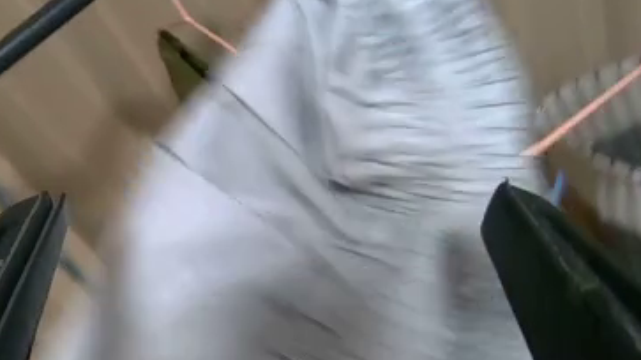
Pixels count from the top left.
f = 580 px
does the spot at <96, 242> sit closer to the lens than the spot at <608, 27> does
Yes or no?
yes
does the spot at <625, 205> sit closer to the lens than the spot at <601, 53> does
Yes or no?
yes
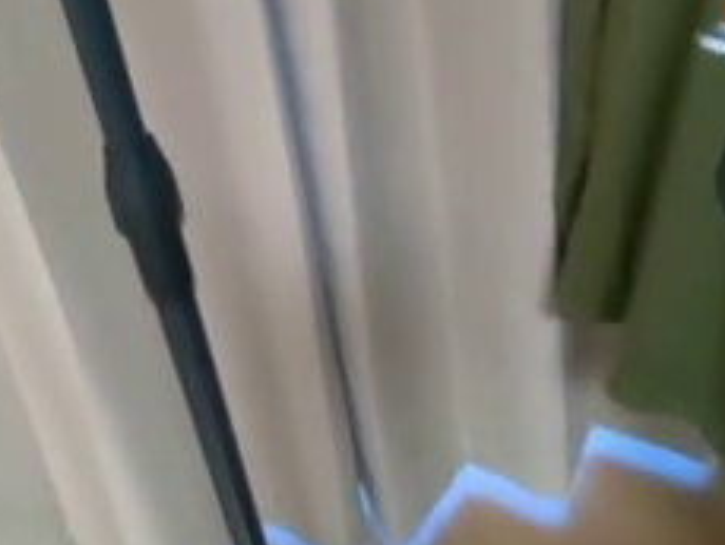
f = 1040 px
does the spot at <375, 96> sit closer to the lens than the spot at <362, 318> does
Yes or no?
yes
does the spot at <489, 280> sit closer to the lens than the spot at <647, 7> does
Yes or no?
no
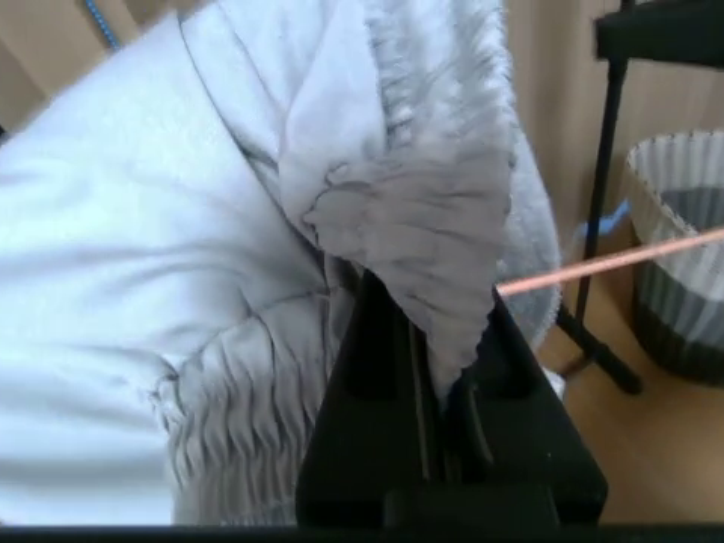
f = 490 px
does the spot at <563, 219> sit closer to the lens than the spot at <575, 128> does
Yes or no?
no
